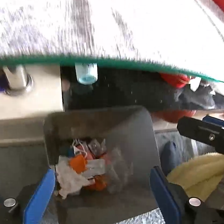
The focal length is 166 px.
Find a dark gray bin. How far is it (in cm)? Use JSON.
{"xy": [130, 126], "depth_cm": 29.0}
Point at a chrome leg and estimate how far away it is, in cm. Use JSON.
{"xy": [17, 80], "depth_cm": 22.7}
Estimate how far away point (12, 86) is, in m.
0.235
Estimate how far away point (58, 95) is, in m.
0.278
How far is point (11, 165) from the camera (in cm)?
40.6
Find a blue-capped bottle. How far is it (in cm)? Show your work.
Position in the image: (86, 76)
Endpoints: (75, 74), (97, 74)
Size in pixels = 97 - 75 = 22 px
Real size ~ 3.9 cm
Distance = focal length * real size / size in pixels = 166 * 3.9 / 22 = 29.4 cm
